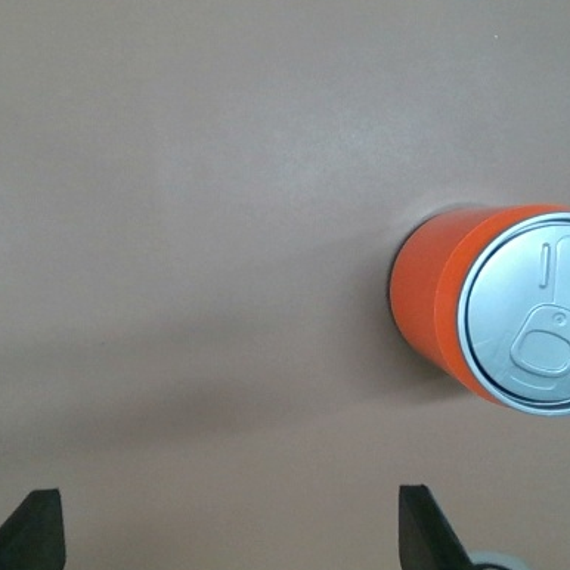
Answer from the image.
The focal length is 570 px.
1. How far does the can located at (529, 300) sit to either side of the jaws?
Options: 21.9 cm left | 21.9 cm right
21.9 cm right
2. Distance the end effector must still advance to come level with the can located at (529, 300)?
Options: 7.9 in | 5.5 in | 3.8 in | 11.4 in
11.4 in
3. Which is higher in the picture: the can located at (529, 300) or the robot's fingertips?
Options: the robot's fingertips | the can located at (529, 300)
the can located at (529, 300)
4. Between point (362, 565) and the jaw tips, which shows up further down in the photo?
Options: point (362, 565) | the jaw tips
point (362, 565)
